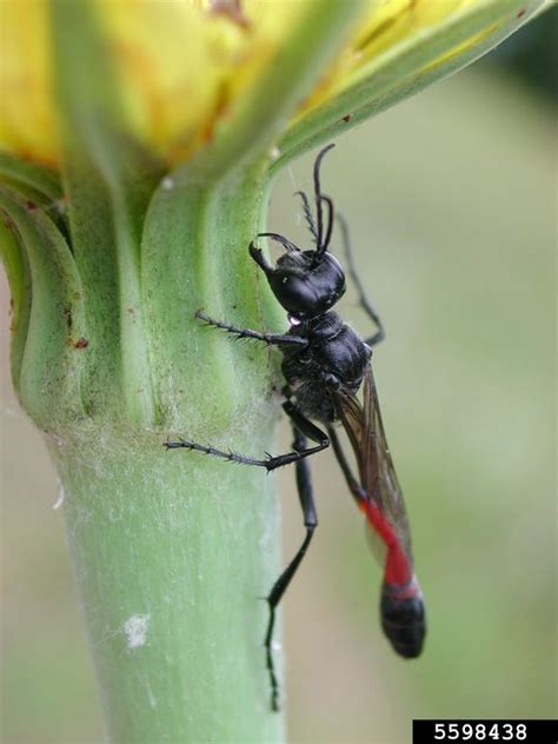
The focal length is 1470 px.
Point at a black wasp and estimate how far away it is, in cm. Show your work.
Position in the image: (326, 404)
Edges: (317, 159), (402, 653)
Apparent size = √((402 − 317)² + (653 − 159)²) = 501 px
True size ≈ 2.3 cm
Depth = focal length × true size ÷ apparent size = 1470 × 2.3 ÷ 501 = 6.7 cm
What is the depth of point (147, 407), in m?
0.048
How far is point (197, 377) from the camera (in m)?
0.049
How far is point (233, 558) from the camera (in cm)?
5.2
